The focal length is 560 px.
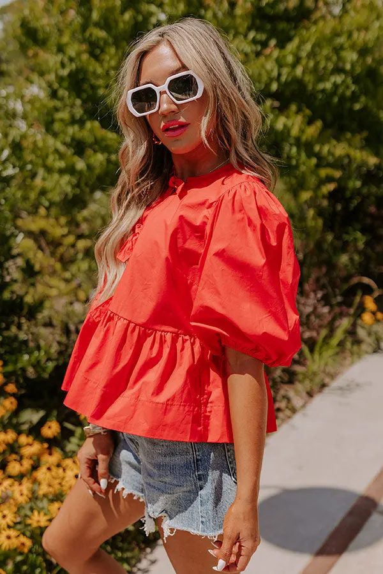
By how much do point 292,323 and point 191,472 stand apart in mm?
428

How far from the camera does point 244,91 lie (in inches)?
55.3

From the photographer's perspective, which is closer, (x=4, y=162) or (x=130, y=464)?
(x=130, y=464)

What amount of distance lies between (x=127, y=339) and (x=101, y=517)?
575mm

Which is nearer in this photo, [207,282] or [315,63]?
[207,282]

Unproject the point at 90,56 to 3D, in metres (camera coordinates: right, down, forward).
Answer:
(-0.67, -1.53, 3.72)

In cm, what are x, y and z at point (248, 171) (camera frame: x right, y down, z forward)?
(13, -27, 132)

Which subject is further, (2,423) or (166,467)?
(2,423)

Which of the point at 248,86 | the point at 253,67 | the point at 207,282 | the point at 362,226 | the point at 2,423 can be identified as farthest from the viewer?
the point at 362,226

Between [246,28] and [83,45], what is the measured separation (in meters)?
1.12

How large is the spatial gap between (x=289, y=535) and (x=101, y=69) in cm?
286

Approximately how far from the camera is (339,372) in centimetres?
400

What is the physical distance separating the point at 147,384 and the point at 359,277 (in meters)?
3.78

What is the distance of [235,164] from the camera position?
1.33 metres

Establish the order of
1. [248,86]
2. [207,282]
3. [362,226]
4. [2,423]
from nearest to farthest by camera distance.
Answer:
[207,282] < [248,86] < [2,423] < [362,226]

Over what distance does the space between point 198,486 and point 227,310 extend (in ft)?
1.44

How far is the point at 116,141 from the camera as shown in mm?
3465

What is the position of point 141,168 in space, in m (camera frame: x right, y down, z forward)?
(-0.14, -0.34, 1.59)

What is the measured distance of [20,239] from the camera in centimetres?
462

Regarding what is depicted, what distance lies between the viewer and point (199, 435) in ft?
4.14

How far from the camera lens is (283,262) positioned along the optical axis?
1.21 meters

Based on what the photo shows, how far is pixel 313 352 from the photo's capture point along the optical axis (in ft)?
13.7

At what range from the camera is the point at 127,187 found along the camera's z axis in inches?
63.4
